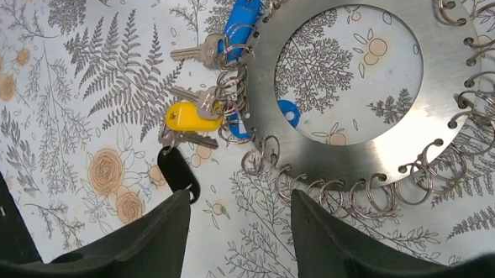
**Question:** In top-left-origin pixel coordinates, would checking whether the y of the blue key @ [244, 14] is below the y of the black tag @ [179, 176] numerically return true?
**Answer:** Yes

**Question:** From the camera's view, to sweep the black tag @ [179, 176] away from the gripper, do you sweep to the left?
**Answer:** Yes

